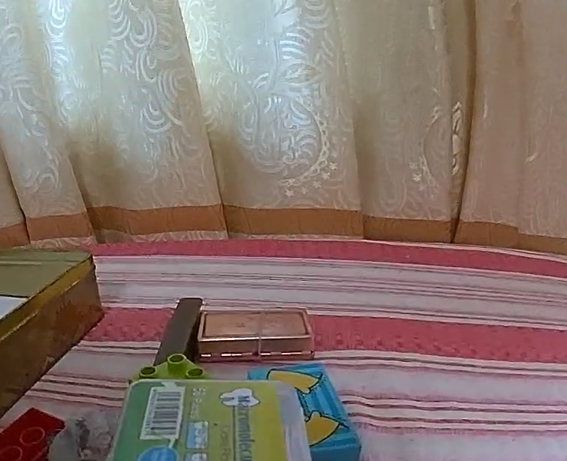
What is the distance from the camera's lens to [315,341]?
0.301 meters

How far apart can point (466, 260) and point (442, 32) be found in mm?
239

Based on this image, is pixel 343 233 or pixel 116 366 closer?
pixel 116 366

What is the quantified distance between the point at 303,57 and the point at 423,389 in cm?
32.8

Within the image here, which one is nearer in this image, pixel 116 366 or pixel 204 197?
pixel 116 366

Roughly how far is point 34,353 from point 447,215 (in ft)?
1.435

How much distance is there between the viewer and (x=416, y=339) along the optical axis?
12.15 inches

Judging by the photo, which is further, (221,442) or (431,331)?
(431,331)

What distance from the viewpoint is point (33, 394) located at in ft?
0.779

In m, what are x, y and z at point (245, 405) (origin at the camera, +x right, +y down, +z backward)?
(-0.010, 0.046, -0.115)

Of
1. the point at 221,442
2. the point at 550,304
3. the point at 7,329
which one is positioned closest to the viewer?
the point at 221,442

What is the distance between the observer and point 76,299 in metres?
0.301

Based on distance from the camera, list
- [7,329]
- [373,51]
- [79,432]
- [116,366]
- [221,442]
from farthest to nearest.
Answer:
1. [373,51]
2. [116,366]
3. [7,329]
4. [79,432]
5. [221,442]

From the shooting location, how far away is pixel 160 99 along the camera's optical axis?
45.1cm

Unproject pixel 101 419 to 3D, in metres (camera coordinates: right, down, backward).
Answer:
(-0.068, 0.069, -0.151)

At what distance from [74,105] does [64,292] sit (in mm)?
308

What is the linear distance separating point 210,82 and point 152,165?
110mm

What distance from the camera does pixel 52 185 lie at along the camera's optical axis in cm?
48.3

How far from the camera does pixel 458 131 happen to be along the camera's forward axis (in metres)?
0.473

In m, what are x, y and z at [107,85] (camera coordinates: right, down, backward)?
(-0.180, -0.167, -0.464)

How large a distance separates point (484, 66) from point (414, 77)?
0.077 metres

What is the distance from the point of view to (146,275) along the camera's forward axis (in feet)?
1.366

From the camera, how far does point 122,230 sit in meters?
0.520
